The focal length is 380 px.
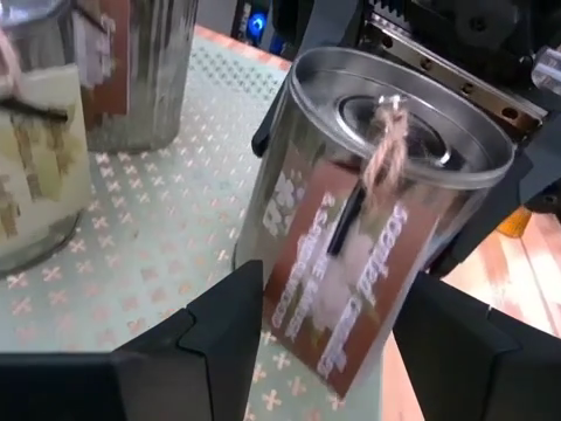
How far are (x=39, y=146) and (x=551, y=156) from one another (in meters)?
0.164

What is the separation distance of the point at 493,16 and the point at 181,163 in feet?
0.540

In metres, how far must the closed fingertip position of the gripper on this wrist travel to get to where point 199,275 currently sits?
0.075

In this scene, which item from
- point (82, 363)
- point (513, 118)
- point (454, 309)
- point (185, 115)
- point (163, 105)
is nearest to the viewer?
point (82, 363)

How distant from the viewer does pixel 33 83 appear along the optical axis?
3.65 inches

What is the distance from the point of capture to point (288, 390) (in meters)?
0.138

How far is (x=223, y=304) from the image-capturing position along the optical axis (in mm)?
76

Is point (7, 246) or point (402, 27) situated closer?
point (7, 246)

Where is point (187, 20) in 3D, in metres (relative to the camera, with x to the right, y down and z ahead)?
(-0.044, -0.089, 0.179)

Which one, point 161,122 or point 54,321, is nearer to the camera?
point 54,321

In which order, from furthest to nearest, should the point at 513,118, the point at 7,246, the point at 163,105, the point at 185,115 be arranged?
the point at 185,115 → the point at 163,105 → the point at 513,118 → the point at 7,246

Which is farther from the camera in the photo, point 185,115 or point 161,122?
point 185,115

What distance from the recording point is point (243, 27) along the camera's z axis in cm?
185.1

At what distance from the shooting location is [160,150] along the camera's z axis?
0.218 meters

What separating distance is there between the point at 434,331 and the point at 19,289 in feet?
0.462

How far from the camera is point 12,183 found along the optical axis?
10.3 centimetres

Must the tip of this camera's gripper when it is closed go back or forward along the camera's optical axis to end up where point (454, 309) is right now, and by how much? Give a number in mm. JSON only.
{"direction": "back", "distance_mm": 37}

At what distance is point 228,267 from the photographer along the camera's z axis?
17.4 centimetres

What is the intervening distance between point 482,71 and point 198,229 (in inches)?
5.76

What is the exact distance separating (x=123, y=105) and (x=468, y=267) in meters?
0.452

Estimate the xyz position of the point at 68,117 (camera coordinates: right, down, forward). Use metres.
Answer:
(-0.058, -0.025, 0.105)

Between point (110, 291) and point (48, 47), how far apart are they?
3.50 inches

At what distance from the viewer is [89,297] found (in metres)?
0.144

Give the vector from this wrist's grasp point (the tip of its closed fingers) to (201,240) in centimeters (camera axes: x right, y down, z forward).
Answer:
(-5.1, -0.6, 7.1)

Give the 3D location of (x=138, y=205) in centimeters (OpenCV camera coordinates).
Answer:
(-6.8, -0.2, 18.4)

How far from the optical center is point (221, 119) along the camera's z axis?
0.867 ft

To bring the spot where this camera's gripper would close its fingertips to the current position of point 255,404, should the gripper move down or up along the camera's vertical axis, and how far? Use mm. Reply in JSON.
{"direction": "down", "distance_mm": 47}
